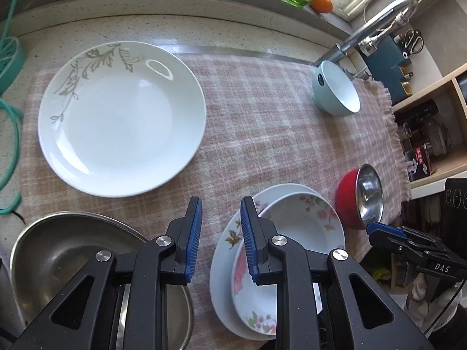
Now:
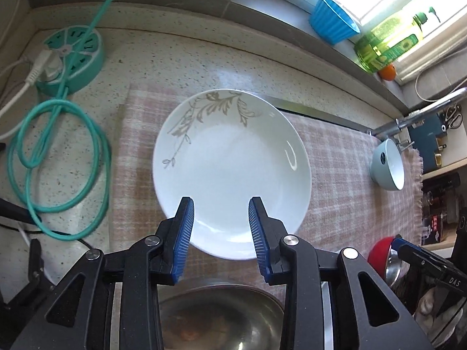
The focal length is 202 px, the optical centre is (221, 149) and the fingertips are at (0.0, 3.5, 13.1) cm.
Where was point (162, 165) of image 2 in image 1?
[50, 121]
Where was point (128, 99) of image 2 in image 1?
[32, 80]
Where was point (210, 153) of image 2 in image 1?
[96, 103]
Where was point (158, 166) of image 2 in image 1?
[44, 122]
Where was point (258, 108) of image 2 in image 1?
[141, 52]
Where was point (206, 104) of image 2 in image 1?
[88, 62]
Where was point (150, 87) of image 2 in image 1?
[50, 65]
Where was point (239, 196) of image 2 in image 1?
[130, 135]
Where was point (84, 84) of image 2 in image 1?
[9, 82]
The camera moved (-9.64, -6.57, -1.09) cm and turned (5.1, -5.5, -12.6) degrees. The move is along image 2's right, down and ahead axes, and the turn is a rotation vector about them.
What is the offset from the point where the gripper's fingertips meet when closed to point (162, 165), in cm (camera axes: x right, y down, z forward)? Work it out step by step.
Match in image 1: (50, 121)
Lens distortion: too large to triangulate
Depth ≈ 17.5 cm
Right of the camera ≈ -5.3 cm
Down from the camera ≈ 1.4 cm
Offset = (right, down, depth) - fingertips = (-5.3, 1.4, 17.5) - (0.0, 3.5, 13.1) = (-5.3, -2.1, 4.4) cm
Is that point where the fingertips would close? no
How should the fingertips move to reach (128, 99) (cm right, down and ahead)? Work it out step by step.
Match in image 1: (32, 80)
Lens distortion: too large to triangulate
Depth ≈ 19.7 cm
Right of the camera ≈ -10.1 cm
Down from the camera ≈ -5.4 cm
Offset = (right, down, depth) - fingertips = (-10.1, -5.4, 19.7) - (0.0, 3.5, 13.1) = (-10.1, -8.9, 6.6) cm
Is that point where the fingertips would close? no
